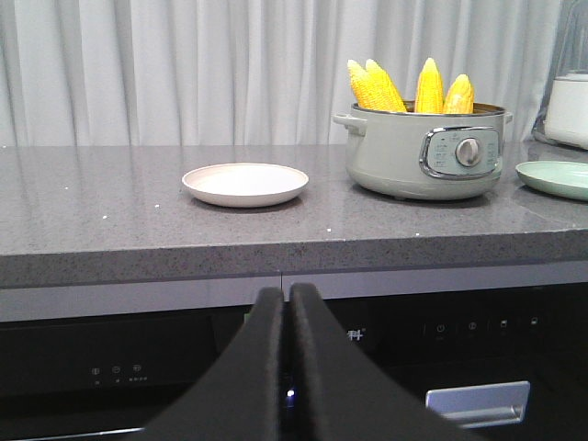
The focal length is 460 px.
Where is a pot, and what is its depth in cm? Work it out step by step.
Position in the image: (411, 155)
Opposite edges: (346, 149), (502, 153)
Apparent span = √((502 − 346)² + (153 − 149)²) = 156 px
Real span ≈ 22.8 cm
Distance = focal length × real span / apparent span = 460 × 22.8 / 156 = 67.2 cm
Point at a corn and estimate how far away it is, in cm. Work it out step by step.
Position in the image: (429, 89)
Opposite edges: (418, 85), (442, 86)
Apparent span = √((442 − 418)² + (86 − 85)²) = 24 px
Real span ≈ 4.0 cm
Distance = focal length × real span / apparent span = 460 × 4.0 / 24 = 76.7 cm
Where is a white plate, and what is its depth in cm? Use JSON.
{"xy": [240, 184], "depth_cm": 76.1}
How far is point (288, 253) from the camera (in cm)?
54.9
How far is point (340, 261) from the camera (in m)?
0.56
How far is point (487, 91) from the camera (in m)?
1.21
